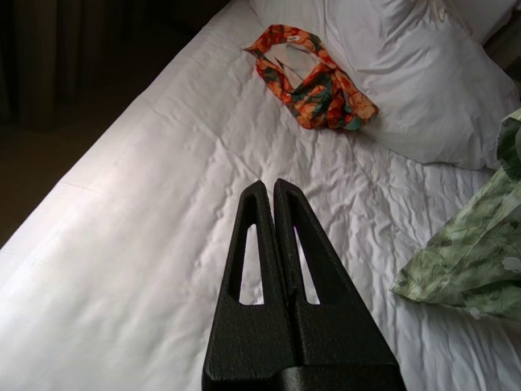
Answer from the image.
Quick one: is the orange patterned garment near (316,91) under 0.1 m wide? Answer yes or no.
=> No.
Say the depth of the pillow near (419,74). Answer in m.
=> 1.064
